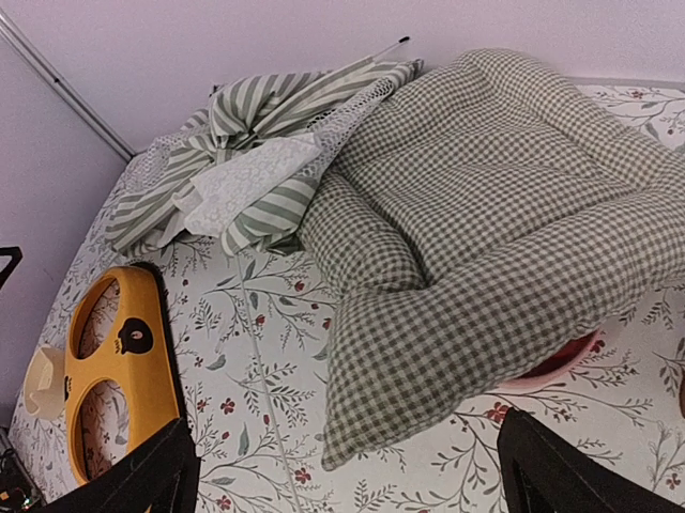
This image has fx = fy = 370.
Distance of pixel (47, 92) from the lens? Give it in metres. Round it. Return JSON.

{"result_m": 0.58}

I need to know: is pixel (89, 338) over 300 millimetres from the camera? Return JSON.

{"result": true}

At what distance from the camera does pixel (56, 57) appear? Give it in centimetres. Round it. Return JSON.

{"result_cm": 54}

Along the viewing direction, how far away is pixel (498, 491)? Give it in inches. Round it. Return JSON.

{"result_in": 8}

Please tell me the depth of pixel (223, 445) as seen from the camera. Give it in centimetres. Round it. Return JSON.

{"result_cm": 30}

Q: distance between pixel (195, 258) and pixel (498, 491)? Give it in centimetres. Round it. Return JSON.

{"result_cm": 43}

